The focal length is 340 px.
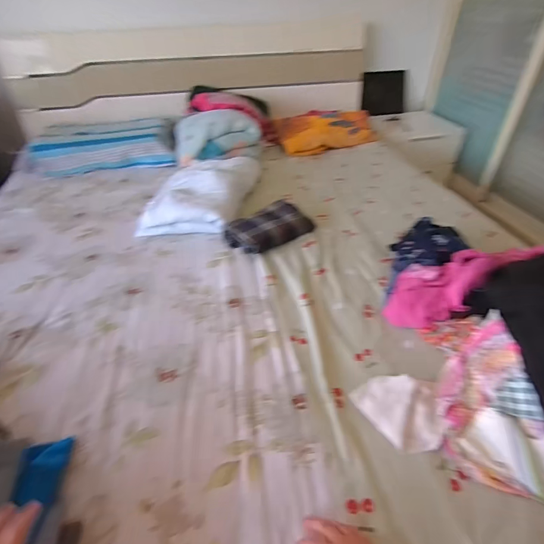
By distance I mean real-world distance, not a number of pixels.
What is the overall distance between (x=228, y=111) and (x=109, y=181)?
60.0cm

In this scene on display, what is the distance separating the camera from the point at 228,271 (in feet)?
3.222

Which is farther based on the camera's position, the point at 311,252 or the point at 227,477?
the point at 311,252

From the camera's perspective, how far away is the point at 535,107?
1.693 meters

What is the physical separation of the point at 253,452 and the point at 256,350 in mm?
218

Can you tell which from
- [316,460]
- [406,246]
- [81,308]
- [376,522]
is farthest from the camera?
[406,246]

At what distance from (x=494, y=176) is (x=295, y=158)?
3.986ft

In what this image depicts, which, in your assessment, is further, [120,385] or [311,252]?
[311,252]

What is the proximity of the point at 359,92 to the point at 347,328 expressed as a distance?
1.817m

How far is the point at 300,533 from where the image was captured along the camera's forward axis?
1.661 feet

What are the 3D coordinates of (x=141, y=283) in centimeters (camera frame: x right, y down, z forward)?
(-35.3, 3.0, 92.1)

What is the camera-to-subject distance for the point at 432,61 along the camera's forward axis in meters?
2.191

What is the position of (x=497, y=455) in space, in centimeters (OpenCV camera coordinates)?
(36.9, 30.1, 55.9)

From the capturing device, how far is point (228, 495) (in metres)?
0.545

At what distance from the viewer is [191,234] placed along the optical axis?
3.776 feet

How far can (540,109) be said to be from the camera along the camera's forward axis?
1677 mm

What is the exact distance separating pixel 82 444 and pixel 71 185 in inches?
43.78

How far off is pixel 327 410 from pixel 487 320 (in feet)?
1.279

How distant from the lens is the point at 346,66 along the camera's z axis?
6.617 ft

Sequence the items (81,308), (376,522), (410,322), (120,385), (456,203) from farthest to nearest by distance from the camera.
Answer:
(456,203) → (81,308) → (410,322) → (120,385) → (376,522)

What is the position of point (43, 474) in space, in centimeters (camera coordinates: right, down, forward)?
(-36.1, 32.0, 54.0)

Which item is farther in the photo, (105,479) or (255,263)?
(255,263)

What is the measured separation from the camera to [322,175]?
1.487 meters
